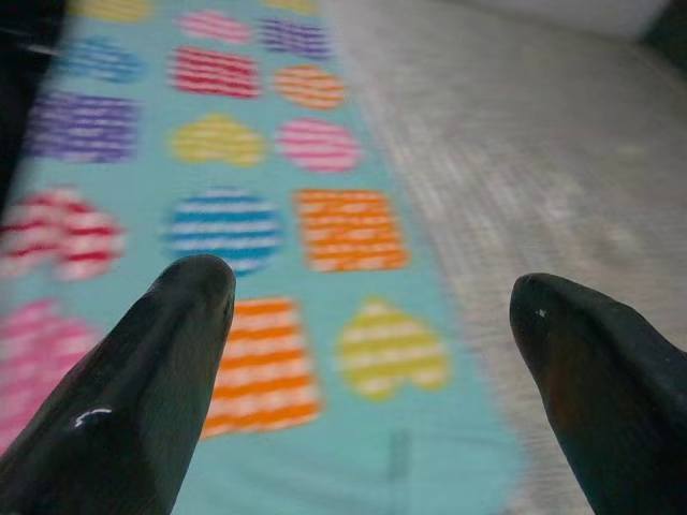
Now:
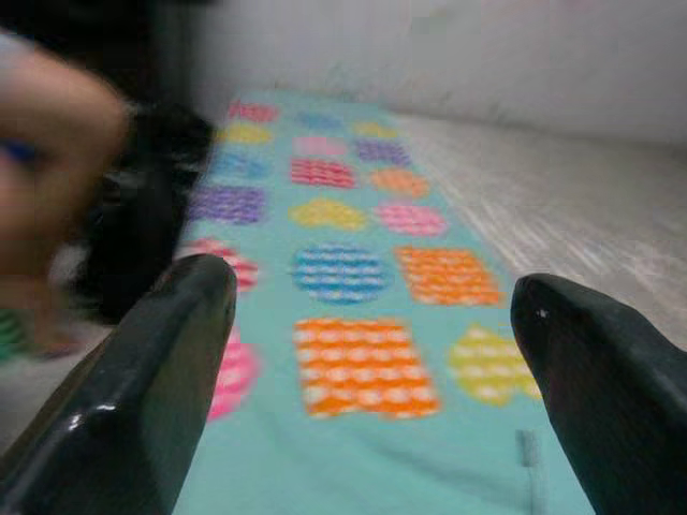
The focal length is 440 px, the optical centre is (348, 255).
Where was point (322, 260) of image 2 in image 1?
[204, 214]
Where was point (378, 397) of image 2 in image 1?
[252, 406]
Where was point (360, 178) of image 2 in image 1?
[262, 82]
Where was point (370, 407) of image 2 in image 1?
[243, 420]
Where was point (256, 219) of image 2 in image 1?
[122, 152]
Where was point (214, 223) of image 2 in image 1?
[64, 161]
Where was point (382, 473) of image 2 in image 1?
[247, 503]
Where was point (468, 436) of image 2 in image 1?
[344, 443]
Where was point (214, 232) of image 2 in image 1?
[64, 176]
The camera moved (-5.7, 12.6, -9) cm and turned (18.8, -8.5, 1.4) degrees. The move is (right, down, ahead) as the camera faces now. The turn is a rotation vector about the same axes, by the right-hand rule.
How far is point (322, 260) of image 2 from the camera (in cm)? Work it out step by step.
In image 1: (204, 214)
Lens distortion: small
Without the rotation = (204, 214) rotated by (-18.8, 8.5, -1.4) degrees = (272, 362)
Shift in y = 362 - 260 = 102 px
Pixels from centre = 362 - 255 = 107 px
Depth = (focal length * move down - pixels from centre * move ahead) / shift = (440 * 12.6 - 107 * (-9)) / 102 = (5544 - (-963)) / 102 = 6507 / 102 = 63.8 cm
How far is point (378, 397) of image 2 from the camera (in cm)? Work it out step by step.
In image 1: (252, 406)
Lens distortion: small
Without the rotation = (252, 406) rotated by (-18.8, 8.5, -1.4) degrees = (314, 591)
Shift in y = 591 - 397 = 194 px
Pixels from centre = 591 - 255 = 336 px
Depth = (focal length * move down - pixels from centre * move ahead) / shift = (440 * 12.6 - 336 * (-9)) / 194 = (5544 - (-3024)) / 194 = 8568 / 194 = 44.2 cm
